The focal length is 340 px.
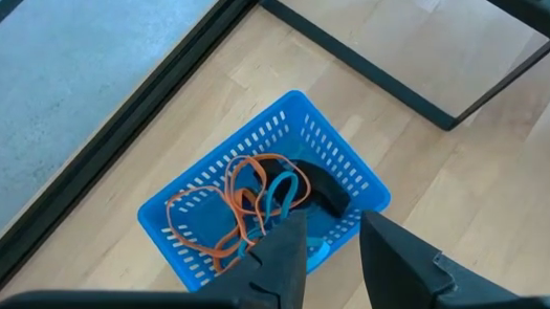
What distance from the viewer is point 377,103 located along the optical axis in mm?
315

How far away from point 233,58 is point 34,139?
4.014ft

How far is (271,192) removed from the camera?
257 mm

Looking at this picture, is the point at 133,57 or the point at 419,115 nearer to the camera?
the point at 419,115

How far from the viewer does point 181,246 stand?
10.29 inches

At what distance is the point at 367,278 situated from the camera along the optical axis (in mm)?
92

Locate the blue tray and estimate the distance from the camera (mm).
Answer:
(328, 163), 287 mm

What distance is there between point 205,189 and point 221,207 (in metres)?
0.025

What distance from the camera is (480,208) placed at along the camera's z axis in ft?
0.929

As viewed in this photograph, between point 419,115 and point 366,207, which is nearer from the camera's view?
point 366,207

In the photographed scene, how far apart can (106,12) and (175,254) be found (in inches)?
54.98

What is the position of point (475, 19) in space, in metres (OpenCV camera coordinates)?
(0.200, -0.135, 0.327)

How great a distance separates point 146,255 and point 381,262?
267mm

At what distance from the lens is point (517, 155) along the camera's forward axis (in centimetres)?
29.1

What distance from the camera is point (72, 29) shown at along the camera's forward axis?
4.444 feet

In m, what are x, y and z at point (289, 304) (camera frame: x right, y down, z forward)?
(0.003, 0.030, 0.066)

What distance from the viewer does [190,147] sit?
320mm

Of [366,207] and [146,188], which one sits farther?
[146,188]
